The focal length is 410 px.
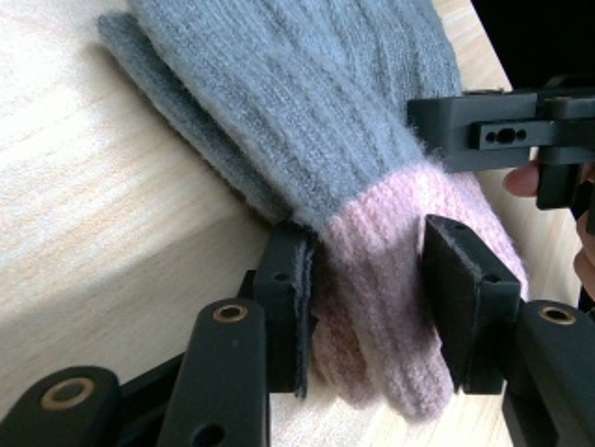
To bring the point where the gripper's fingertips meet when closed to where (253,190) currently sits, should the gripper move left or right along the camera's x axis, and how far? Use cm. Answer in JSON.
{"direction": "left", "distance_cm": 3.1}

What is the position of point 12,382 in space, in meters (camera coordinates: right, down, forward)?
(-0.049, 0.027, 0.074)

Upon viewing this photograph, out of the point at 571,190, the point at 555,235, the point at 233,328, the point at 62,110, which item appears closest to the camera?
the point at 233,328

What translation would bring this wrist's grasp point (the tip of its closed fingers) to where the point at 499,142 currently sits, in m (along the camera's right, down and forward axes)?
(0.044, -0.033, 0.010)

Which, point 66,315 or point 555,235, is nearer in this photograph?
point 66,315

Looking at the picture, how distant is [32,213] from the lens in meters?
0.082

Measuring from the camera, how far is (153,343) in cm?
8.9

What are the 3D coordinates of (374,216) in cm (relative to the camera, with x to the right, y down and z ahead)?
(2.0, -0.2, 10.3)

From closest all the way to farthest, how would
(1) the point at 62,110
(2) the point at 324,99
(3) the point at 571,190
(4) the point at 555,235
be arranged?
1. (1) the point at 62,110
2. (2) the point at 324,99
3. (3) the point at 571,190
4. (4) the point at 555,235

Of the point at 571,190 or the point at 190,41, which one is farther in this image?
the point at 571,190

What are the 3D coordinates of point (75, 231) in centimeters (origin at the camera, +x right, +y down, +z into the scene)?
(-4.5, 0.2, 8.5)

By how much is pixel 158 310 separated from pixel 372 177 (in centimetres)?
6.1

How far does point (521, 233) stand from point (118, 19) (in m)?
0.221

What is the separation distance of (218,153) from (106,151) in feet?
0.082

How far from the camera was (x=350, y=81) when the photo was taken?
0.120 meters

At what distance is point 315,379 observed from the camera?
11.2 centimetres

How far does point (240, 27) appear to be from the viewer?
11.0 cm

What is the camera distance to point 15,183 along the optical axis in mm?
81

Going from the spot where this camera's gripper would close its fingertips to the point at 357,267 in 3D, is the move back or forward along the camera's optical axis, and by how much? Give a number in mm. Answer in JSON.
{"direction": "back", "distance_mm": 25}

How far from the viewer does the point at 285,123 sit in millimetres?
103

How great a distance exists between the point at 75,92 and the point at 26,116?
0.011 metres

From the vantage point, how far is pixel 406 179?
0.112m

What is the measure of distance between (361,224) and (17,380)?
73 millimetres

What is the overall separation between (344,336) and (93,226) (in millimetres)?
58

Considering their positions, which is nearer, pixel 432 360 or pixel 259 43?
pixel 432 360

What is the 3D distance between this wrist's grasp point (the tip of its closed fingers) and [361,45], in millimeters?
69

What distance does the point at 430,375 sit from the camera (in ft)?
0.292
